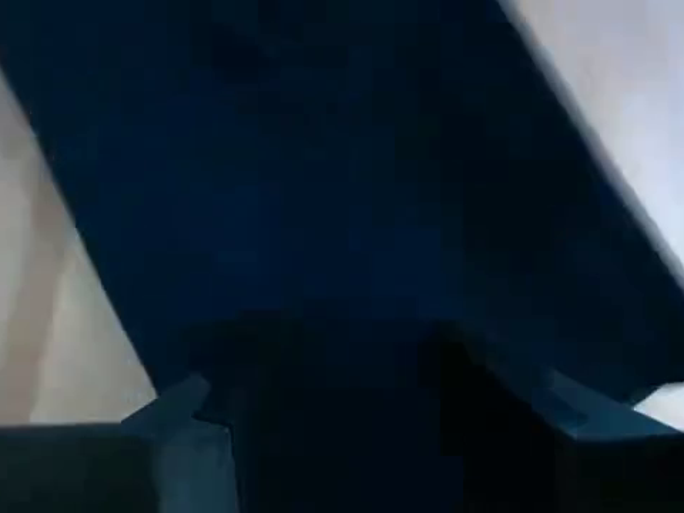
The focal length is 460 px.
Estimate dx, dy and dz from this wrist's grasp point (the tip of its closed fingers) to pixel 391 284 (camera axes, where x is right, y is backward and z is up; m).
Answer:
(0.007, -0.020, 0.011)

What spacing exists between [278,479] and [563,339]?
87mm

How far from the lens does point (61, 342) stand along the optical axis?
0.345 feet

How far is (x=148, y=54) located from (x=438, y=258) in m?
0.101

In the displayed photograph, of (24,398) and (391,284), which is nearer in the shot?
(24,398)

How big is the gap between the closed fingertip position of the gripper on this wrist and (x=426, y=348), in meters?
0.023

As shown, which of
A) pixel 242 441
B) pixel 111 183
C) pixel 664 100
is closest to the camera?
pixel 242 441

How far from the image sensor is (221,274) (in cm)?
12.2

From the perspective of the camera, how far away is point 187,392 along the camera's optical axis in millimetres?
67

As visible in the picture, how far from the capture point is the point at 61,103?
0.402 ft

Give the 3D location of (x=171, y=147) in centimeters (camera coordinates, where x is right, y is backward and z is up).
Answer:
(-4.8, -12.8, 3.1)

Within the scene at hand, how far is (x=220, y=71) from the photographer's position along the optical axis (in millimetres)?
134

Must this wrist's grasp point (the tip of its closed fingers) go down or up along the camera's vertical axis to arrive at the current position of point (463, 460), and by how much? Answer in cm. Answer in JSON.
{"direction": "down", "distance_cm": 2.0}

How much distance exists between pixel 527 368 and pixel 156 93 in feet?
0.387

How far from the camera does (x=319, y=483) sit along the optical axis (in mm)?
107

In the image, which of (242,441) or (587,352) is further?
(587,352)

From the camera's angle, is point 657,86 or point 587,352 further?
point 657,86

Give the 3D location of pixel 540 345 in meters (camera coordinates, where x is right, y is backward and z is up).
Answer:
(0.055, -0.130, -0.025)

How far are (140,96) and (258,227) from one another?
50 millimetres

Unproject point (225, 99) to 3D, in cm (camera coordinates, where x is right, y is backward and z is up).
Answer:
(-3.4, -13.4, 4.6)

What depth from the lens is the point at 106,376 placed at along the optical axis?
0.105m

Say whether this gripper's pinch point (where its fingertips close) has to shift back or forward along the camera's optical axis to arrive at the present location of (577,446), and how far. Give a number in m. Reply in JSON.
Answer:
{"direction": "back", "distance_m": 0.055}

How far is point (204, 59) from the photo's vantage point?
5.24 inches

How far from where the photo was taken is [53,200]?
11.7 cm

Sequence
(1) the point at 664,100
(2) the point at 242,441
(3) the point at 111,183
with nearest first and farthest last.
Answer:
(2) the point at 242,441, (3) the point at 111,183, (1) the point at 664,100

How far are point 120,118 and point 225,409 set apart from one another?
9.9 centimetres

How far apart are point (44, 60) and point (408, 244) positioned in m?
0.113
